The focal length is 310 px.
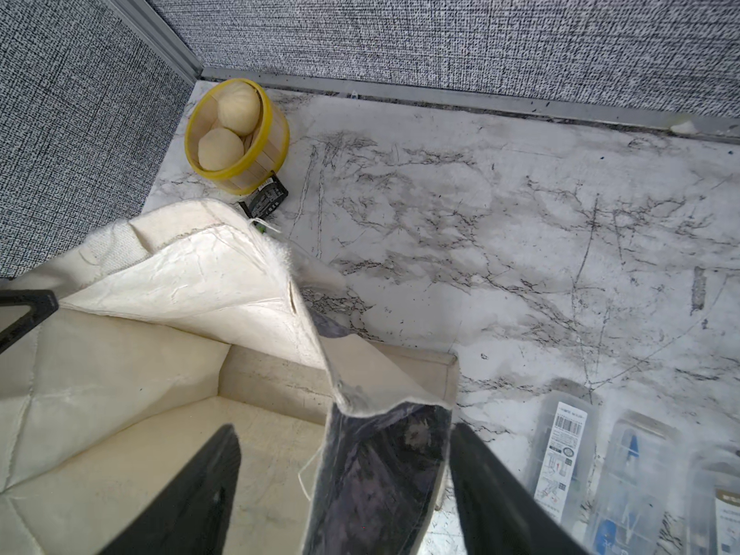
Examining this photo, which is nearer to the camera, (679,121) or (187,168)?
(679,121)

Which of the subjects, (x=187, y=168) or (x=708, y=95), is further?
(x=187, y=168)

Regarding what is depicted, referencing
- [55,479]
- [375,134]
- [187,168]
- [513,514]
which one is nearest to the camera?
[513,514]

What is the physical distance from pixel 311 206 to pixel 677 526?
1.660ft

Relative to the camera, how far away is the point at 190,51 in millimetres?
566

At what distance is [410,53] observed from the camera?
398 millimetres

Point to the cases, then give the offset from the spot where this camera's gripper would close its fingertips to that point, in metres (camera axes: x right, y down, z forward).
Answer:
(558,451), offset (0.196, 0.115, 0.238)

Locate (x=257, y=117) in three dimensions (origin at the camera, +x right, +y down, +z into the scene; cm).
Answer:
(-17.6, -23.3, 46.7)

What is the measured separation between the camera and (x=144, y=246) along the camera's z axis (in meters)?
0.213

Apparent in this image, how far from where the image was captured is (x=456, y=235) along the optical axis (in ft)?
1.345

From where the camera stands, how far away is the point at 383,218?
1.449ft

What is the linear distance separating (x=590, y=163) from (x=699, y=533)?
34.5 cm

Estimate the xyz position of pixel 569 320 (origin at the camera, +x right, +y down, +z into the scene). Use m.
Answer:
(0.214, 0.043, 0.358)

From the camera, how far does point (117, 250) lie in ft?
0.699

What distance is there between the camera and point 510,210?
1.312 ft

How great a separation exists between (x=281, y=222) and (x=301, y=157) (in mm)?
109

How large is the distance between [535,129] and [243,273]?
1.304 ft

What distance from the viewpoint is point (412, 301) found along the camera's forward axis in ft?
1.337
